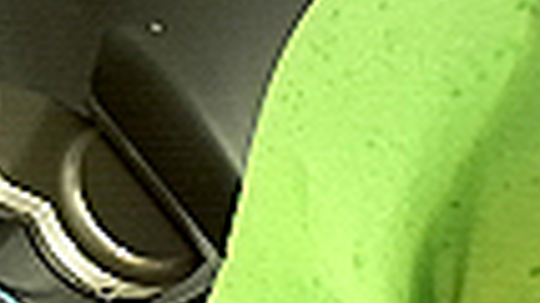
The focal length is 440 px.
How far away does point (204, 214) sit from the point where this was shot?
0.297 metres
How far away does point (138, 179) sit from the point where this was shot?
0.299 metres
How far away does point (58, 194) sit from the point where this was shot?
0.268 metres
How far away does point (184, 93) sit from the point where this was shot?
0.308 metres
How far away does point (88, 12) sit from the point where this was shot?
0.344 metres
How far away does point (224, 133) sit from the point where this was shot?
0.305 metres
